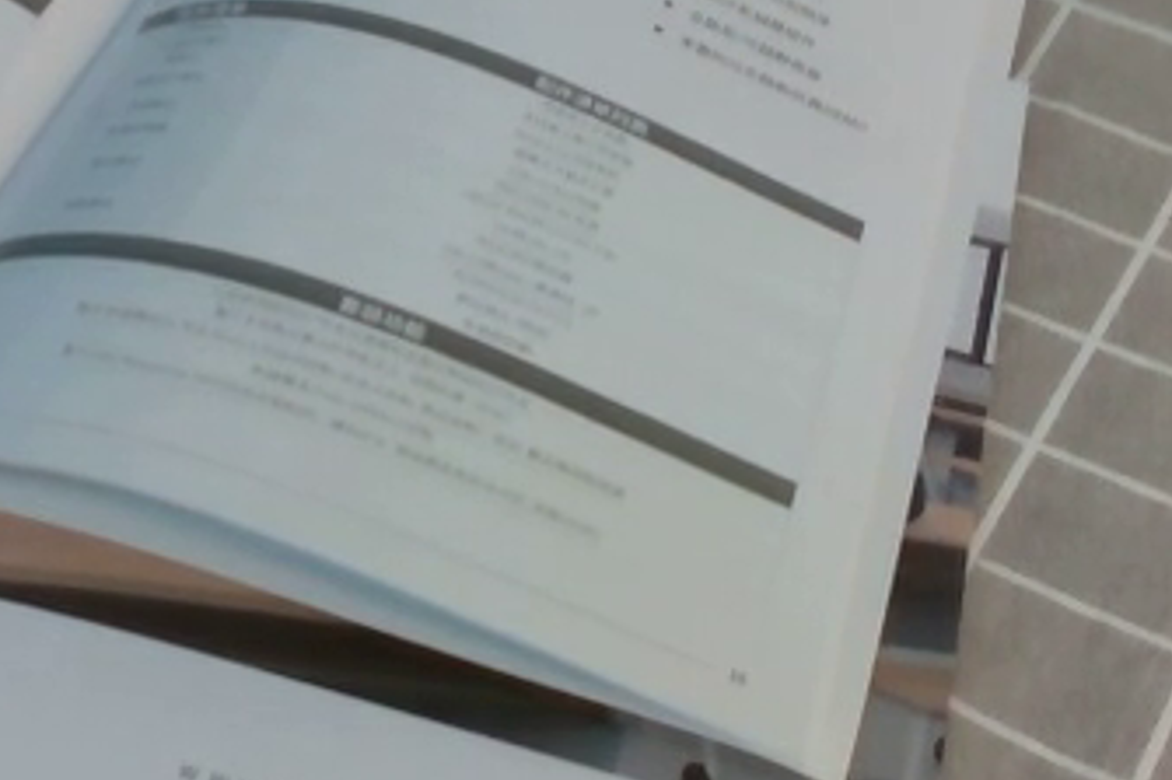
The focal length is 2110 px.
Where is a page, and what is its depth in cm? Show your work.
Location: (491, 232)
Edges: (100, 73), (942, 332)
Size in pixels = sqrt((942 - 100)^2 + (332 - 73)^2) = 881 px
Real size: about 20.0 cm
Distance from the camera = focal length * real size / size in pixels = 2110 * 20.0 / 881 = 47.9 cm
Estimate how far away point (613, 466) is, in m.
0.420
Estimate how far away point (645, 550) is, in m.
0.411
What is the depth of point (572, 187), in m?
0.464
